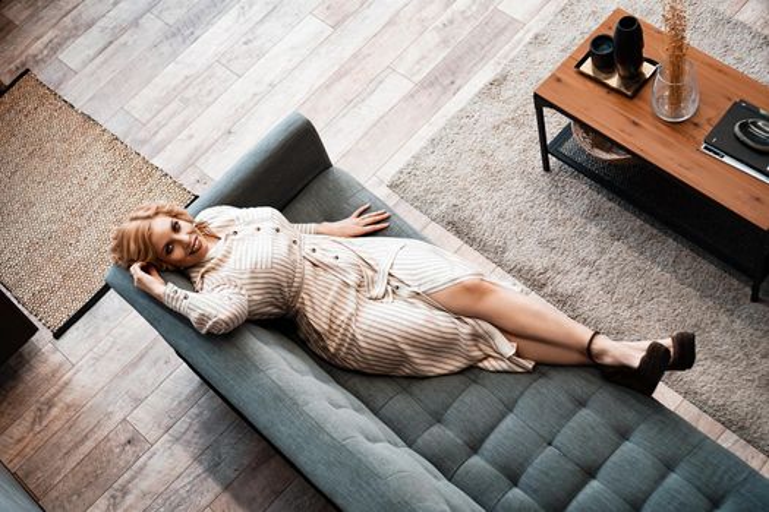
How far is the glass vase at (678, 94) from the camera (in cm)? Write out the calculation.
Edge pixels: (686, 60), (686, 120)
Actual size ≈ 17.8 cm
Size in the image = 120 - 60 = 60 px
Focal length ≈ 870 px
Distance from the camera = focal length * actual size / size in the image = 870 * 17.8 / 60 = 258.1 cm
